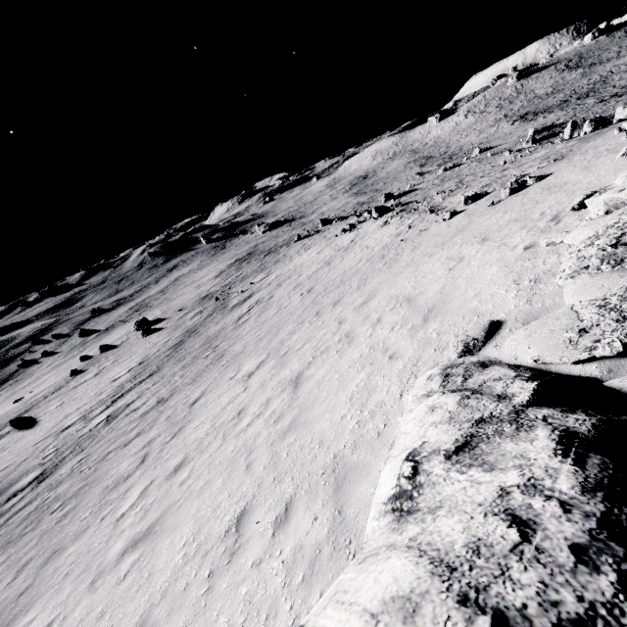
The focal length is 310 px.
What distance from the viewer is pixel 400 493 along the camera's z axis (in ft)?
9.83

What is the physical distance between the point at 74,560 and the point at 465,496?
10.4m

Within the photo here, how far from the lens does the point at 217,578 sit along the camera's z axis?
5133 millimetres

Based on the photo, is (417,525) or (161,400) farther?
(161,400)

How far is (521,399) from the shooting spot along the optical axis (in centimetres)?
343

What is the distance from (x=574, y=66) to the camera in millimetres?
75625

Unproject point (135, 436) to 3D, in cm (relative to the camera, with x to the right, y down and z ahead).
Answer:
(-732, 506, 1290)

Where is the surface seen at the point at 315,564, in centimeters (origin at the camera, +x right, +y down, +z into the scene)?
(3, 342, 427)

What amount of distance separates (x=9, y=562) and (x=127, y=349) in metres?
22.2

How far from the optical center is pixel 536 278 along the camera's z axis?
6.30m

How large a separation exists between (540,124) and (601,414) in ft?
208

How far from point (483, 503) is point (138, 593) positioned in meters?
6.95

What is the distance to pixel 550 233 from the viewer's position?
7.47 metres

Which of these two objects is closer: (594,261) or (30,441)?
(594,261)

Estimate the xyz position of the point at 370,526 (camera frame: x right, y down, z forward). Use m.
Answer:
(0.58, 2.15, 3.16)

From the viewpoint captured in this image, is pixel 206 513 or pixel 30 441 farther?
pixel 30 441

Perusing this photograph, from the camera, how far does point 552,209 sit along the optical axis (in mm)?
8719

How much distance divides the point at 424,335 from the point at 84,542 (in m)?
10.5

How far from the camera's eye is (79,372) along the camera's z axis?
30109mm

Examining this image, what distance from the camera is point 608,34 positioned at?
7825 centimetres

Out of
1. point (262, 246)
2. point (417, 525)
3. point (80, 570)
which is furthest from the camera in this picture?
point (262, 246)

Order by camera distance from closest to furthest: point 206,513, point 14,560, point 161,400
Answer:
point 206,513 < point 14,560 < point 161,400

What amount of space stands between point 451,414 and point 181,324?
93.3 feet
